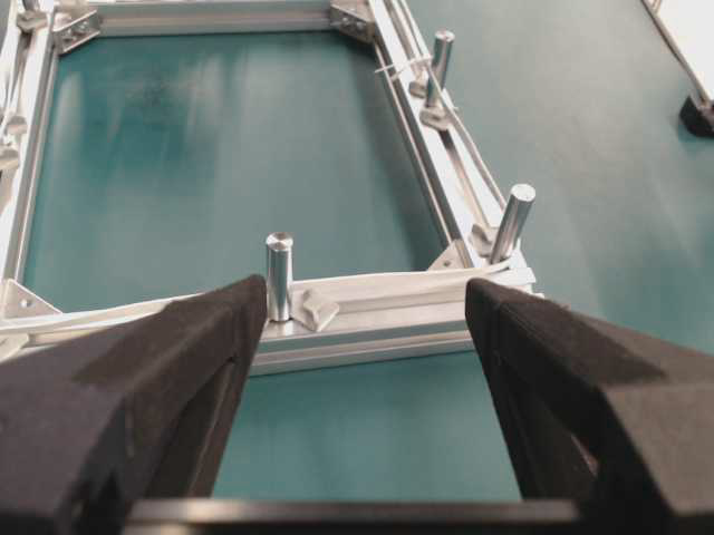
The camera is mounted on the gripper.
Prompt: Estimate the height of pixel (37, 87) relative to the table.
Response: 1.0 inches

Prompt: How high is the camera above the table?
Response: 12.2 inches

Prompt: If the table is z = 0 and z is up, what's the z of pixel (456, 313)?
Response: 1.0 inches

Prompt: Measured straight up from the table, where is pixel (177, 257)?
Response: 0.0 inches

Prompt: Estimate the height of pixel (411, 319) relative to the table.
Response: 1.1 inches

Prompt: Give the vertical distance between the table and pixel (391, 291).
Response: 1.2 inches

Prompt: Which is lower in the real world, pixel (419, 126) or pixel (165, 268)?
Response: pixel (165, 268)

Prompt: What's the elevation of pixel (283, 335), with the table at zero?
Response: 1.2 inches

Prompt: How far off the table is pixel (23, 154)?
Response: 1.1 inches

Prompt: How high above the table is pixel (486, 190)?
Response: 1.0 inches

